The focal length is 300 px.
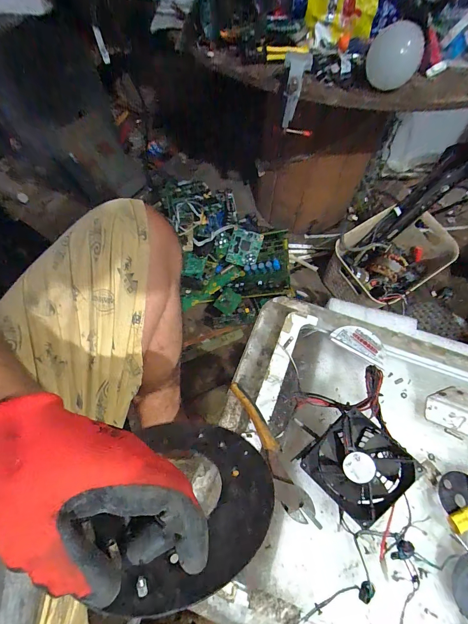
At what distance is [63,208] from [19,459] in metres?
1.107

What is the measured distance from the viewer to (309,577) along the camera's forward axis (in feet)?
0.968

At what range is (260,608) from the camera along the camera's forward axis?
28.2 cm

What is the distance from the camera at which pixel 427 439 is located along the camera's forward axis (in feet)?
1.221

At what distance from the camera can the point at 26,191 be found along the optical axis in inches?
41.14

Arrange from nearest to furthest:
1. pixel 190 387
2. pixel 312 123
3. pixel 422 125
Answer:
pixel 312 123, pixel 190 387, pixel 422 125

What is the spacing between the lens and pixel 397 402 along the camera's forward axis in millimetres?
394

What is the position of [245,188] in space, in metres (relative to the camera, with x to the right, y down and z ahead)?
(0.037, -0.394, 1.011)

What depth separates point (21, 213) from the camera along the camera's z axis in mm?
1074

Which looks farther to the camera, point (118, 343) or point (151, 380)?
point (151, 380)

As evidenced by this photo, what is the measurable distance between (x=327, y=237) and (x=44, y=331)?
0.839 metres

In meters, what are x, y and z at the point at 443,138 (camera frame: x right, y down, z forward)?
(0.765, -0.624, 1.142)

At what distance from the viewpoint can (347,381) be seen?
40.7cm

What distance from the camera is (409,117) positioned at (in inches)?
42.33

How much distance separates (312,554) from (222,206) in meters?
0.865

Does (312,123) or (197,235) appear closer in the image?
(312,123)

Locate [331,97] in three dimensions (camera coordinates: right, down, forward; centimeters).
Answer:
(13.6, -29.5, 44.1)

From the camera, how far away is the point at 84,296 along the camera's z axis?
0.327 metres

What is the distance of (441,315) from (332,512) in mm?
670

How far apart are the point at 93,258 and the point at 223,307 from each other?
0.488 meters

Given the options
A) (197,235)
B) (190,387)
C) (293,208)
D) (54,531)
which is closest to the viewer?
(54,531)

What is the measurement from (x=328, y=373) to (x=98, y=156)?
963 millimetres

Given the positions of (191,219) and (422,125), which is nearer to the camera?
(191,219)
